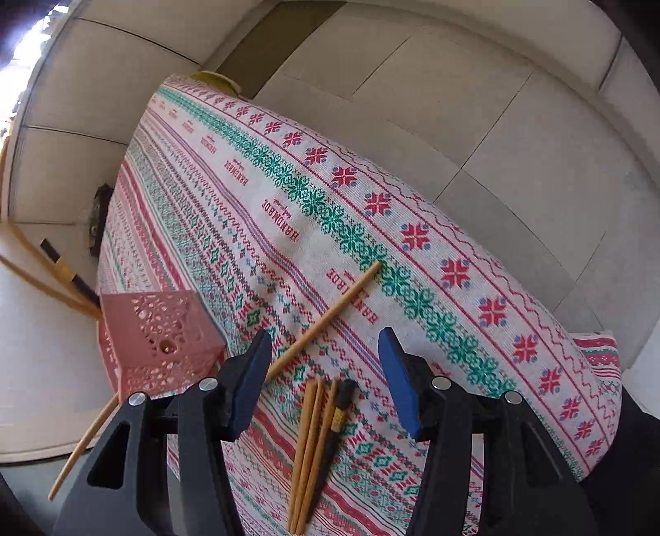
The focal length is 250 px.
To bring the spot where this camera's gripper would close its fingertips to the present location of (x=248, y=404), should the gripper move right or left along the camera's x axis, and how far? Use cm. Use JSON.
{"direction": "left", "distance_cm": 3.0}

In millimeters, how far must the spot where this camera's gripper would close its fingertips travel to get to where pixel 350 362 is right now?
36

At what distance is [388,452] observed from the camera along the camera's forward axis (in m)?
0.142

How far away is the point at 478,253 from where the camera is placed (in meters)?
0.123

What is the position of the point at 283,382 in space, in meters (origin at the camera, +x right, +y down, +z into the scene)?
(-0.033, 0.085, 0.182)

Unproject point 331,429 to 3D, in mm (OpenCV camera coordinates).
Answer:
(4, 113, 160)

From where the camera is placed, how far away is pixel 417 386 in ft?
0.262

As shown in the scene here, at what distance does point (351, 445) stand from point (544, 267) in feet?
1.396

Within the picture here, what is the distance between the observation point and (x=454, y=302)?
0.125 metres

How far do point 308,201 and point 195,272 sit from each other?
0.148 metres

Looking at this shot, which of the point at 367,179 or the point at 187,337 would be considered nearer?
the point at 367,179

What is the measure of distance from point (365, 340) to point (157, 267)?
0.280 meters

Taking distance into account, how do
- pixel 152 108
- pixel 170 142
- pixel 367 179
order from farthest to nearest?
pixel 152 108 → pixel 170 142 → pixel 367 179

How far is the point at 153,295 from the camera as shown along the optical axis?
0.180 m

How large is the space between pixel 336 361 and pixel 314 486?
0.129m

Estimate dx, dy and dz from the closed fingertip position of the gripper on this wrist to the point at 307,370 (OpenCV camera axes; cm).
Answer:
(-1.4, 3.3, 4.2)

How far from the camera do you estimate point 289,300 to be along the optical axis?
0.577ft

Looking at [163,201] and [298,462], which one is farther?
[163,201]

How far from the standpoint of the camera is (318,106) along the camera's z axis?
20.25 inches

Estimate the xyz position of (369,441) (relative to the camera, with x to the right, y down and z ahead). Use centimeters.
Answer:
(3.1, 11.8, 14.8)

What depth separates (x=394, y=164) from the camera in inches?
17.48

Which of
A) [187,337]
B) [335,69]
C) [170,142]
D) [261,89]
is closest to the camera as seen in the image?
[187,337]

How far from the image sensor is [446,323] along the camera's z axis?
0.126 meters

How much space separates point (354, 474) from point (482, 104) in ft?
1.983

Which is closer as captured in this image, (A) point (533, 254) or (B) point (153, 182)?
(B) point (153, 182)

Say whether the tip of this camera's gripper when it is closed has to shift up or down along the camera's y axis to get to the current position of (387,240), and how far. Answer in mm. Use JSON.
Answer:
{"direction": "up", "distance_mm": 55}

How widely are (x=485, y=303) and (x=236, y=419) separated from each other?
0.128 metres
